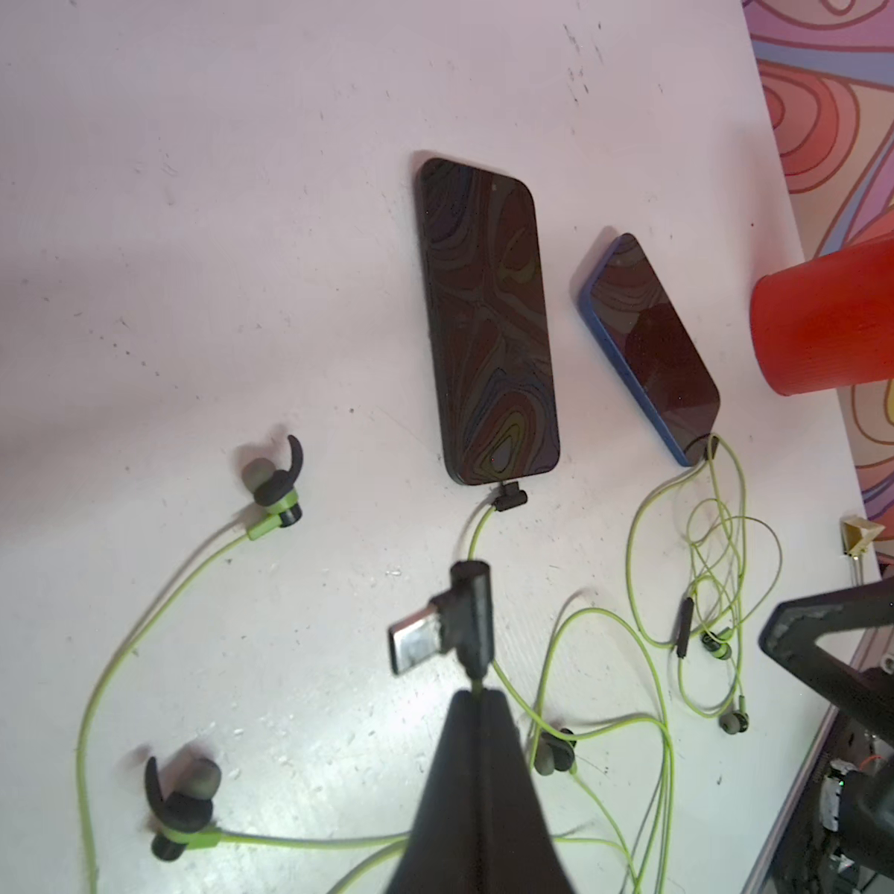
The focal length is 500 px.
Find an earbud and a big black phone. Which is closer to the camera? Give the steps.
Earbud: pixel (273, 495), depth ~ 17.5 cm
Big black phone: pixel (477, 206), depth ~ 25.3 cm
Compare the depths: 17.5 < 25.3
Closer to the camera: earbud
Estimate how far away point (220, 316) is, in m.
0.182
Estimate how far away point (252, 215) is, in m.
0.192
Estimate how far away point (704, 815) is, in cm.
32.4
